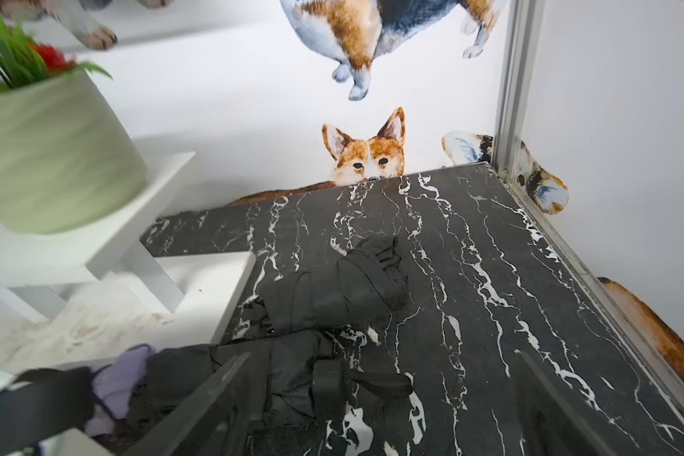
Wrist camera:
<question>Euclidean distance, fingertips → the black umbrella handle at (x=327, y=383) in cm?</question>
<answer>16.7</answer>
<question>Is the green pot at (x=55, y=150) leftward or rightward of the gripper?</question>
<answer>left</answer>
<question>What's the image-vertical offset of the green pot at (x=55, y=150) from the gripper's line in the wrist camera in cm?</question>
<answer>2.8 up</answer>
